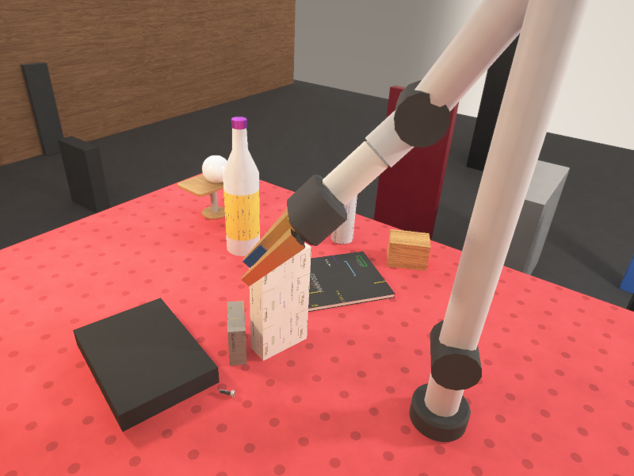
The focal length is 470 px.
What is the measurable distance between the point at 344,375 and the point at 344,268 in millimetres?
299

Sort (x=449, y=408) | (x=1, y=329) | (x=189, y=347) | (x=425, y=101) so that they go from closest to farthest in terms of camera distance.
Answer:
(x=425, y=101), (x=449, y=408), (x=189, y=347), (x=1, y=329)

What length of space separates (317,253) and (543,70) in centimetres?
71.5

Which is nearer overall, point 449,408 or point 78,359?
point 449,408

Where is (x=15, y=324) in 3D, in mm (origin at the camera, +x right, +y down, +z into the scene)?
(-534, 152, 833)

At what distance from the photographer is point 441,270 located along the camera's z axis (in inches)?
41.26

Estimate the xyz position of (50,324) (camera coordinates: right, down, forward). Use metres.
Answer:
(-0.475, 0.153, 0.837)

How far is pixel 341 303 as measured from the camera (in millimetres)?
919

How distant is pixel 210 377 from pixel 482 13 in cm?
60.1

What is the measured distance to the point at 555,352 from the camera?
0.838 metres

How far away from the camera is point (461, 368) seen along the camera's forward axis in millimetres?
600

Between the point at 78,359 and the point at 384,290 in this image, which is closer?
the point at 78,359

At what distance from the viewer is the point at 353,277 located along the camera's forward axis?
3.258ft

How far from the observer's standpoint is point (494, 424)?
2.287 feet

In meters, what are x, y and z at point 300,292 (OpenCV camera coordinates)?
(-0.027, 0.089, 0.771)

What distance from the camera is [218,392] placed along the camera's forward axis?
724 millimetres

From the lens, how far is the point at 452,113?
2.124 meters

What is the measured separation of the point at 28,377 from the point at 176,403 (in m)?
0.243

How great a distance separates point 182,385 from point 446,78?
1.791ft

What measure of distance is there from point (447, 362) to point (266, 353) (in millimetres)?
311

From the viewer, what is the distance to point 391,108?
2287 mm

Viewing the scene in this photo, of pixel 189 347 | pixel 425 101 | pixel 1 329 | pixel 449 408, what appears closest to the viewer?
pixel 425 101

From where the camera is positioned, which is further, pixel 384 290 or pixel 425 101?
pixel 384 290
